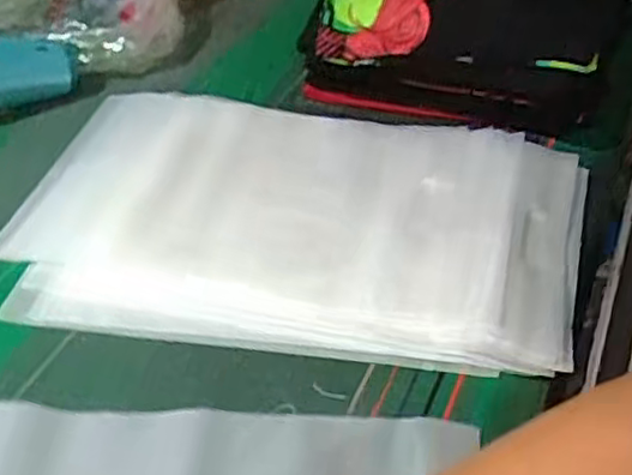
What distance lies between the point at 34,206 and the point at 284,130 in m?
0.23

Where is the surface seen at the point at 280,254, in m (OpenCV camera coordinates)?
(-0.028, 0.014, 0.619)

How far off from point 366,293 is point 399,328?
0.04 m

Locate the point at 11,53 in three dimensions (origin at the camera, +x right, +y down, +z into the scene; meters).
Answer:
(-0.285, -0.173, 0.766)

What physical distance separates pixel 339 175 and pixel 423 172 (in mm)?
79

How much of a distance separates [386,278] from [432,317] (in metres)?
0.05

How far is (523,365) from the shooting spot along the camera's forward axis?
541mm

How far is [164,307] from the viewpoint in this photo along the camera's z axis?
59.2cm

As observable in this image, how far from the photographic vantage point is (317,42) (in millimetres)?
770

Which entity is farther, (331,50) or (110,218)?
(331,50)

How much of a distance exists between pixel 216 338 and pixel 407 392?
14.4cm

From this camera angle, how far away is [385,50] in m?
0.74

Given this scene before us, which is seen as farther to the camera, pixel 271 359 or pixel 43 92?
pixel 43 92

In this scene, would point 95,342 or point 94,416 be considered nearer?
point 94,416

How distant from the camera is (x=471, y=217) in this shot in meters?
0.65

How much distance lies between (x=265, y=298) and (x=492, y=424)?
0.633ft

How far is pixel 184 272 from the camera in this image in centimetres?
61.0

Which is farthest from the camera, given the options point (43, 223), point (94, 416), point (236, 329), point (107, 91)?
point (107, 91)

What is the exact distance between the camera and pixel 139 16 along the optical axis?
82.2cm

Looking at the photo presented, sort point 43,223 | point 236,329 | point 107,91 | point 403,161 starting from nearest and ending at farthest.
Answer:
point 236,329 < point 43,223 < point 403,161 < point 107,91

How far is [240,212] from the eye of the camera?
0.66 meters

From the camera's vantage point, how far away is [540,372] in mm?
543

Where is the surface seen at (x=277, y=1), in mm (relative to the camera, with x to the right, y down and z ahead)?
(-50, -315, 1064)
